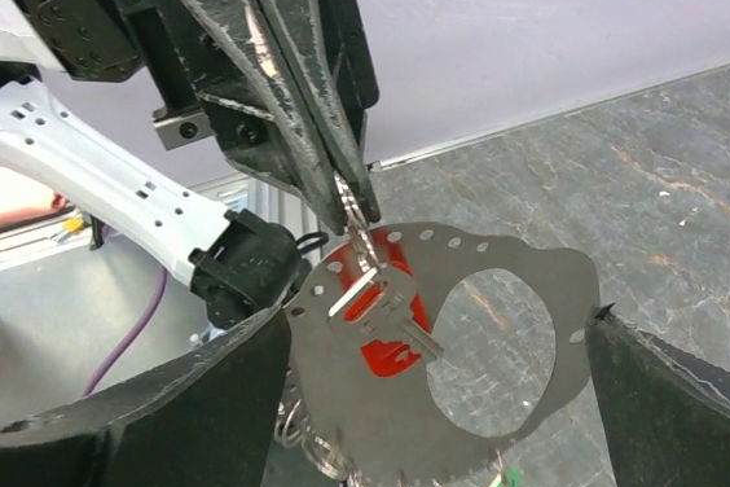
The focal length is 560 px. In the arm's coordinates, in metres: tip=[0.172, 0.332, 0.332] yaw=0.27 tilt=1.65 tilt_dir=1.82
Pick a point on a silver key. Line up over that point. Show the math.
Silver key: at (386, 324)
Going straight down, the gripper lands: below the picture
Error right in the picture ≈ -0.013 m
Error up in the picture ≈ -0.003 m
Picture right, in the arm's axes = (cos(yaw), sin(yaw)) = (cos(0.27), sin(0.27)) = (0.964, 0.267)
Picture up, in the arm's axes = (-sin(yaw), cos(yaw)) = (-0.267, 0.964)
Move = error right * picture right + error up * picture up = -0.013 * (0.964, 0.267) + (-0.003) * (-0.267, 0.964) = (-0.012, -0.006) m
New position = tip + move = (0.172, 0.332) + (-0.012, -0.006) = (0.160, 0.326) m
Length of the move = sqrt((-0.012)^2 + (-0.006)^2) = 0.013 m
Lined up to begin with (within 0.02 m)? 0.013 < 0.02, so yes
